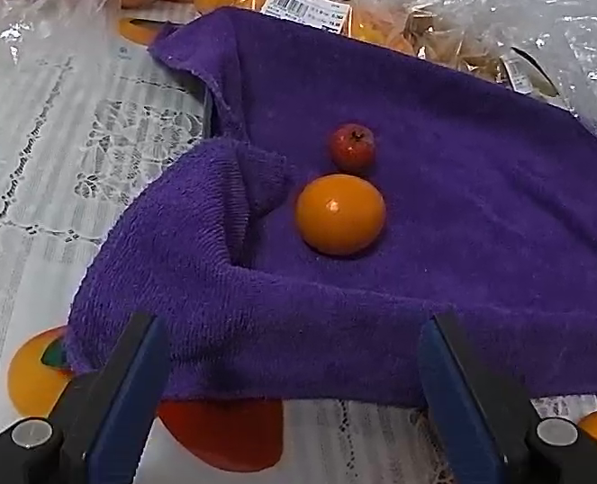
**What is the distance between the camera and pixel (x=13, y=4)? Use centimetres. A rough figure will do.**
24 cm

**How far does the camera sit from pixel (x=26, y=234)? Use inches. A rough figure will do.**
7 in

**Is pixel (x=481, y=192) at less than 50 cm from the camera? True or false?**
true

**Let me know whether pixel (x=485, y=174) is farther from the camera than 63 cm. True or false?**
false

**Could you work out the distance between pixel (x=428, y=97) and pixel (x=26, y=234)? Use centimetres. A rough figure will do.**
26 cm

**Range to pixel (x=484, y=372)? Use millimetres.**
98 mm

